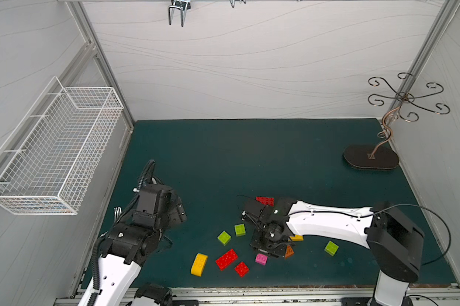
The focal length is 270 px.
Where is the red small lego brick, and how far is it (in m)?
(242, 269), 0.813 m
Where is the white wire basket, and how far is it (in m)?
(48, 161), 0.699 m
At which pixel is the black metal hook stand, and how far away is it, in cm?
(361, 156), 110.0 cm
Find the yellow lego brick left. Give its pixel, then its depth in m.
(200, 260), 0.832 m
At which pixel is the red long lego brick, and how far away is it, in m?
(225, 261), 0.826 m
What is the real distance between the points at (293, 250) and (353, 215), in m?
0.401
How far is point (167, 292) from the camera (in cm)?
66.9
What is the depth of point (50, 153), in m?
0.716
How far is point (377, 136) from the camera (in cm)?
100.6
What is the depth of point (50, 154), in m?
0.715
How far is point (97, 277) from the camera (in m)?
0.449
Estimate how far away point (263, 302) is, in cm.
78.3
